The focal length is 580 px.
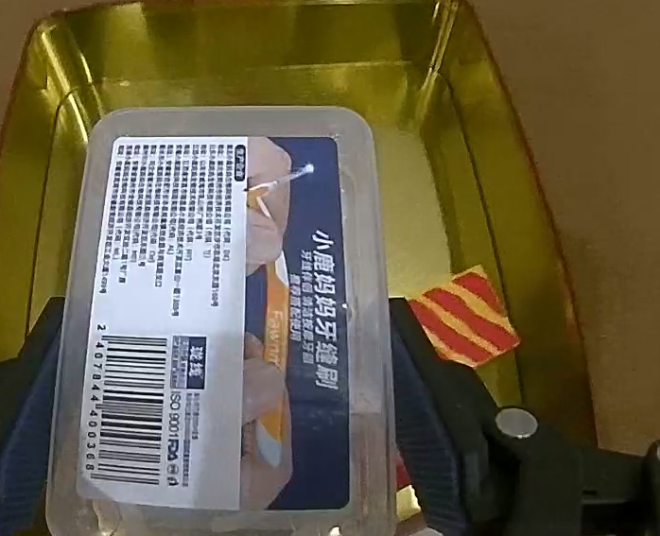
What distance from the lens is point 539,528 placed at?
0.07 metres

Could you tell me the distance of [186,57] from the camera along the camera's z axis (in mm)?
292

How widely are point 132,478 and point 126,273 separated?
0.121 feet

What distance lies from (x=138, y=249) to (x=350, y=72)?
0.24m

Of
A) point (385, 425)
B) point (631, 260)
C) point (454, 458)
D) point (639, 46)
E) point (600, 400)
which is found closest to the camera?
point (454, 458)

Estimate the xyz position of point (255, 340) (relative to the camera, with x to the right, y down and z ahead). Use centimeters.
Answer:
(-1.3, 1.3, 10.2)

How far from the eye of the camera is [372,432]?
101 millimetres

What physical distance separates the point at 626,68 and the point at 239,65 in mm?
254

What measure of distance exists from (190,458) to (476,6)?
340 millimetres

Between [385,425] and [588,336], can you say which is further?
[588,336]

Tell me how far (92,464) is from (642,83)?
1.239 ft

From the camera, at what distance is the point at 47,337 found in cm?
9.3

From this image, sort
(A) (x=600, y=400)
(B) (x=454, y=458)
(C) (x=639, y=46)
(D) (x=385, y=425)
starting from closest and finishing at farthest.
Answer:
(B) (x=454, y=458)
(D) (x=385, y=425)
(A) (x=600, y=400)
(C) (x=639, y=46)

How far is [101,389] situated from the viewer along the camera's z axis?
94 mm

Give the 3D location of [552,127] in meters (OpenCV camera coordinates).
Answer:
(0.132, -0.075, 0.315)

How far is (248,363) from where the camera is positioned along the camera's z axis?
100 millimetres

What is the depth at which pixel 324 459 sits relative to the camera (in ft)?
0.32

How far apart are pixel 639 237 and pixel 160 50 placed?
0.29 meters

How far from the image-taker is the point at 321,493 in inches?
3.80

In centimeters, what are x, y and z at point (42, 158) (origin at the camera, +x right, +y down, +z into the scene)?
(-14.4, -5.2, 26.3)

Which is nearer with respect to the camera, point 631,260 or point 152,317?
point 152,317

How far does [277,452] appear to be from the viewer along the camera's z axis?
0.319 feet

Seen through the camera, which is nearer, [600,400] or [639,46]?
[600,400]
